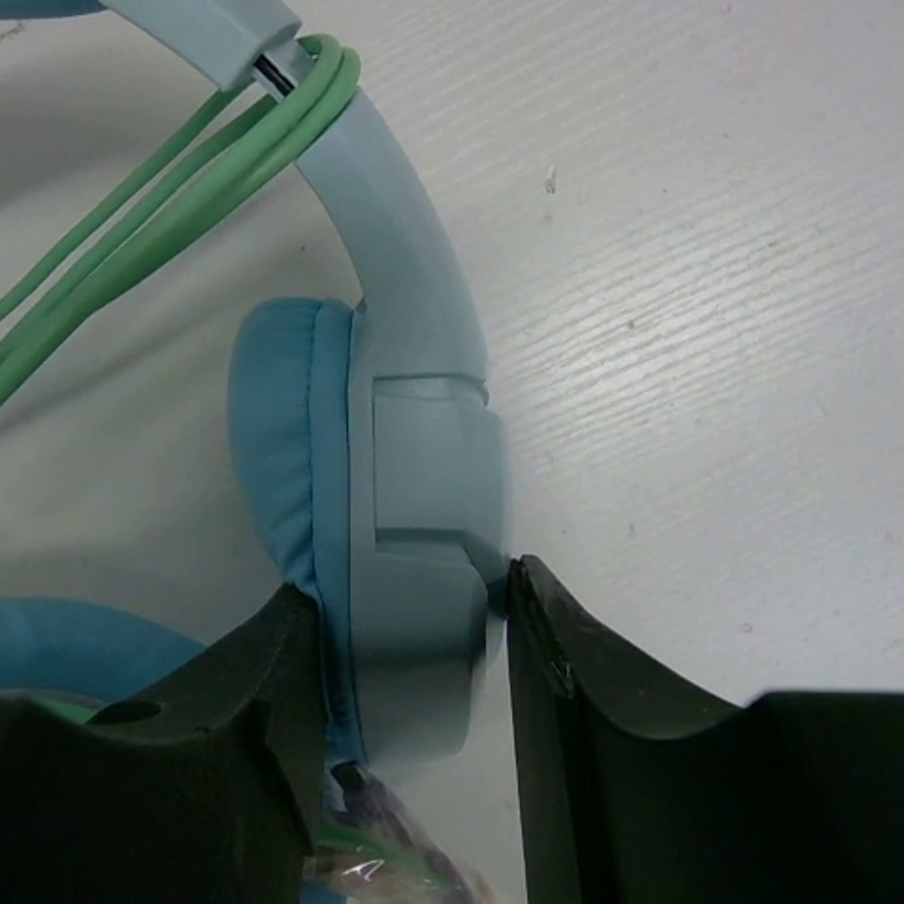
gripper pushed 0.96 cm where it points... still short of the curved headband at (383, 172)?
yes

